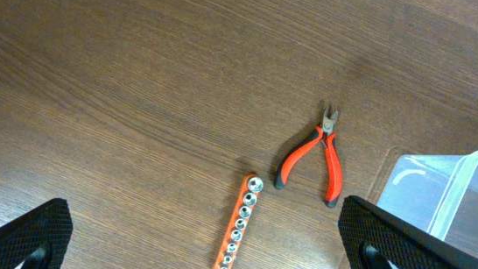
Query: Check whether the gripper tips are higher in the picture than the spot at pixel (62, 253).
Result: yes
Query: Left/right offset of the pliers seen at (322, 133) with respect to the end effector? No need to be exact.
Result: right 13 cm
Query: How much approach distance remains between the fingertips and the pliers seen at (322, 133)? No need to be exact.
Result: 20 cm
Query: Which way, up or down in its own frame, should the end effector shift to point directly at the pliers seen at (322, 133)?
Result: down
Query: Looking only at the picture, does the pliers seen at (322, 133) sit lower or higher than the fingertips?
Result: higher
